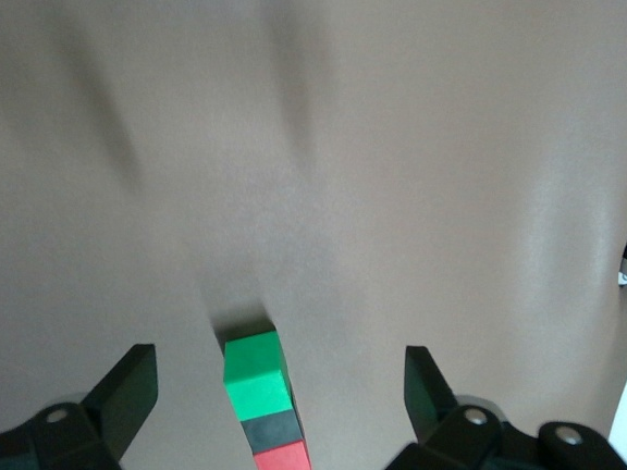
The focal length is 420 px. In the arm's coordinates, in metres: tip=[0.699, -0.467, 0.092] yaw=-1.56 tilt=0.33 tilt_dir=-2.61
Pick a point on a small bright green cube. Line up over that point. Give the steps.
Small bright green cube: pixel (257, 385)
Going straight down, the gripper lands at: (262, 261)
Offset right in the image ≈ -0.010 m
Offset up in the image ≈ -0.062 m
Image right, in the arm's axes = (cos(yaw), sin(yaw)) = (cos(-1.56), sin(-1.56)) = (0.011, -1.000)
Image up, in the arm's axes = (-sin(yaw), cos(yaw)) = (1.000, 0.011)
Move = offset right * image right + offset up * image up = -0.010 * (0.011, -1.000) + (-0.062) * (1.000, 0.011) = (-0.062, 0.009) m
New position = tip + move = (0.699, -0.467) + (-0.062, 0.009) = (0.637, -0.458) m
Length of the move = sqrt((-0.062)^2 + 0.009^2) = 0.063 m
Already lined up (within 0.02 m)? 0.063 >= 0.02, so no
